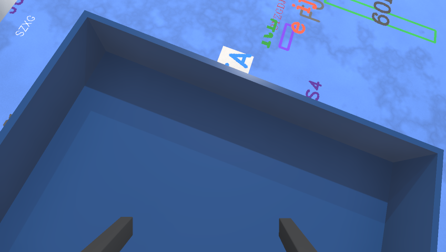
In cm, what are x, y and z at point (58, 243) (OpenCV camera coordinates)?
(-11.4, 8.2, 17.5)

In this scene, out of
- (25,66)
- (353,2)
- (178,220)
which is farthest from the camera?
(353,2)

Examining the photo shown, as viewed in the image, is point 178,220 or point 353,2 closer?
point 178,220

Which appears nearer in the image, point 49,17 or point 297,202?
point 297,202

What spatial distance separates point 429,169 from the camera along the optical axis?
18.6 centimetres

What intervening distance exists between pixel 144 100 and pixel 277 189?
0.435 feet

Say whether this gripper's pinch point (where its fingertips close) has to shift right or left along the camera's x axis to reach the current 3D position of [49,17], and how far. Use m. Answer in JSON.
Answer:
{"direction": "left", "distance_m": 0.145}

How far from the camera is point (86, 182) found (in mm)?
189

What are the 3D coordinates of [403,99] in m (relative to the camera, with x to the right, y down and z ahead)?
(0.179, -0.026, 0.250)

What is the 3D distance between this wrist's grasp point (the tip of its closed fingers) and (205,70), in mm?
111

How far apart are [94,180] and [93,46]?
0.347ft

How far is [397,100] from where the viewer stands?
0.248 m

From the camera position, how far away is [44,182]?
0.185 meters

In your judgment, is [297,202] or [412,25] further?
[412,25]

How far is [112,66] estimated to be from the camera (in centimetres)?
21.8

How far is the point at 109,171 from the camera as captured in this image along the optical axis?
0.634 feet

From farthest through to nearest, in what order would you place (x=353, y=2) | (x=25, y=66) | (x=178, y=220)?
1. (x=353, y=2)
2. (x=25, y=66)
3. (x=178, y=220)

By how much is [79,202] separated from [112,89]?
91 mm

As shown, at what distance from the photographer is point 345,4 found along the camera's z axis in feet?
0.908

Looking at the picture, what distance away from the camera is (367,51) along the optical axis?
0.262m

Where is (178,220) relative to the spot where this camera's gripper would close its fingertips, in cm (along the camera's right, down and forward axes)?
(-2.3, 0.9, 3.3)

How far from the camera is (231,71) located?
7.21 inches

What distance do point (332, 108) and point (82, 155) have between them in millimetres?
191

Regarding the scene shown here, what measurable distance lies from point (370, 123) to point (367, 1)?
0.177 m

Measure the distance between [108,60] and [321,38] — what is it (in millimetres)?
207

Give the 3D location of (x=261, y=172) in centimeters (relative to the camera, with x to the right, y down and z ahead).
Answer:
(3.1, 3.8, 20.7)
